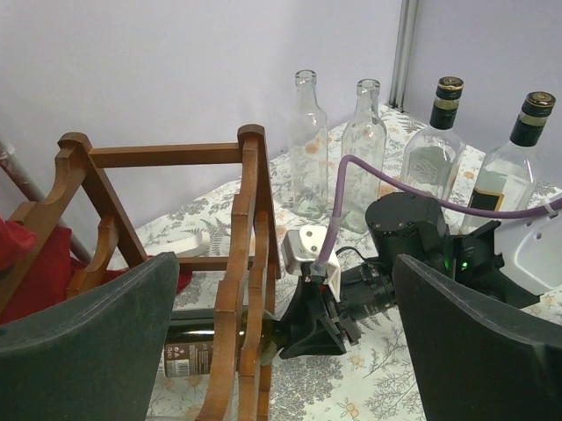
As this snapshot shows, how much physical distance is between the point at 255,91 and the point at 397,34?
39.8 cm

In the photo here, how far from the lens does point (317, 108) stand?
558mm

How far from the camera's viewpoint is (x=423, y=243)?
0.35 meters

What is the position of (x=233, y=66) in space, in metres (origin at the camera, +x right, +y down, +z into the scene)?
(-0.082, -0.249, 0.656)

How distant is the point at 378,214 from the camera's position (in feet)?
1.20

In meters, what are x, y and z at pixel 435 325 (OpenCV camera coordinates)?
(0.045, 0.033, 0.107)

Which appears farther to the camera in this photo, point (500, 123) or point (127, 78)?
point (500, 123)

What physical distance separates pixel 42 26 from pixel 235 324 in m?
0.45

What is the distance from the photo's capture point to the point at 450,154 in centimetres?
47.3

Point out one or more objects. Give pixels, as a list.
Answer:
- dark green wine bottle [195,338]

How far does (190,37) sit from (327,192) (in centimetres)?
33.6

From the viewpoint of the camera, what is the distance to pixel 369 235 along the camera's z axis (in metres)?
0.64

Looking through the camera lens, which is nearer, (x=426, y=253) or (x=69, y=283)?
(x=426, y=253)

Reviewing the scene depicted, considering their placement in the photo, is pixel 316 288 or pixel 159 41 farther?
pixel 159 41

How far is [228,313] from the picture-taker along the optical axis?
0.861 feet

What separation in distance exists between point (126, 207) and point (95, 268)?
0.23 m

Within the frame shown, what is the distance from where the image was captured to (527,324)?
0.08 metres

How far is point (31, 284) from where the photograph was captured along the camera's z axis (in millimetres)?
370
